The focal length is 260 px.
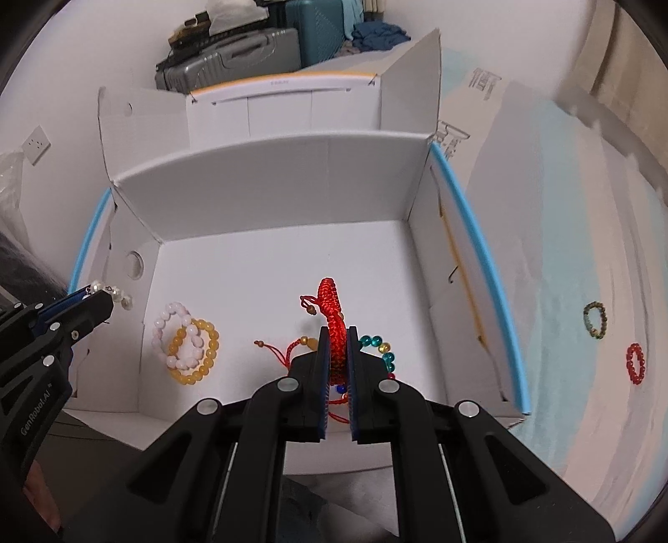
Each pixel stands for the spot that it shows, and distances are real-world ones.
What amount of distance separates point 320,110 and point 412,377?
415 mm

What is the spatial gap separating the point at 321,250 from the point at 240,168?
0.407 ft

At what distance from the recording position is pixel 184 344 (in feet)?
0.739

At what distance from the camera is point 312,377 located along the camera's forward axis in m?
0.081

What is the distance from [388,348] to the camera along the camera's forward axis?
0.231m

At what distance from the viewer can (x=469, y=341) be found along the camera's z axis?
0.171m

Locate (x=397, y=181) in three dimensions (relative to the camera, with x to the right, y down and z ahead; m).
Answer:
(0.058, -0.093, 0.248)

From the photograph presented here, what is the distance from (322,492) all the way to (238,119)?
1.744 ft

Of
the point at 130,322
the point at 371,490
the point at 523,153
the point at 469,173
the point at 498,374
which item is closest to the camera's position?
the point at 498,374

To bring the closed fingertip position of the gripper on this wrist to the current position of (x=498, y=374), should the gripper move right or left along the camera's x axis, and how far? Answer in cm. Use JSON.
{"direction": "right", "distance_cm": 9.8}

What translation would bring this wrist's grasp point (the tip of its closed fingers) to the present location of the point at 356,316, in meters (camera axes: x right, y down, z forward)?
(0.014, 0.007, 0.120)

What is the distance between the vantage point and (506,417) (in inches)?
4.56

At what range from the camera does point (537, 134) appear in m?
0.484

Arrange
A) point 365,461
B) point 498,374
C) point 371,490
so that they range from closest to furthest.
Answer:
point 365,461 → point 498,374 → point 371,490

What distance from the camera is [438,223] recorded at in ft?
0.706

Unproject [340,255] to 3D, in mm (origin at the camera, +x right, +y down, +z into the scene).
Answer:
(-1, -19, 282)

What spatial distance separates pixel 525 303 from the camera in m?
0.254

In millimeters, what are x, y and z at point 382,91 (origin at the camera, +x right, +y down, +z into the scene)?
(70, -306, 354)

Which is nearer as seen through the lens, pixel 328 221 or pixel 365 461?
pixel 365 461

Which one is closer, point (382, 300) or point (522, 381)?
point (522, 381)

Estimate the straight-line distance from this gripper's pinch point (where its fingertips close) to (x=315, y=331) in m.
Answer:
0.118

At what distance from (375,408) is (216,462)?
0.048m

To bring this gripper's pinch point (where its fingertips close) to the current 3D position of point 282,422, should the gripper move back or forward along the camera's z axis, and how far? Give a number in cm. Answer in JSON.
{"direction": "back", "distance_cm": 6.8}

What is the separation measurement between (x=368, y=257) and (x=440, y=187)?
113 mm

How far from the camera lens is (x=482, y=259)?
150 mm

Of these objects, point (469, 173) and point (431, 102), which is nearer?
point (431, 102)

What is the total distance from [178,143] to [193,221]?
7.68 inches
